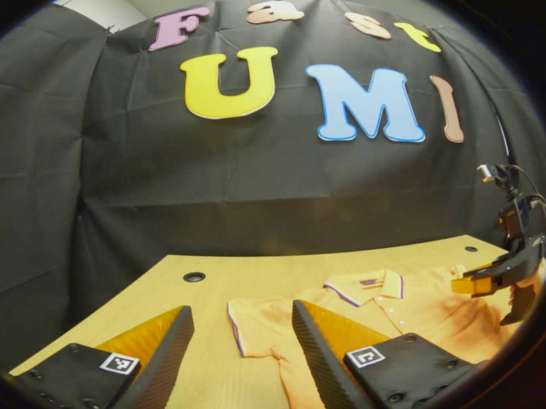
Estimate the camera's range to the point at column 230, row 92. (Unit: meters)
approx. 0.682 meters
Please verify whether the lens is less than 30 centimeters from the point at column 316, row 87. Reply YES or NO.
NO
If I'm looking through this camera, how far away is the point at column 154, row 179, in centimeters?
approx. 68.8 centimeters
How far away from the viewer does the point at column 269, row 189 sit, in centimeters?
approx. 68.4 centimeters
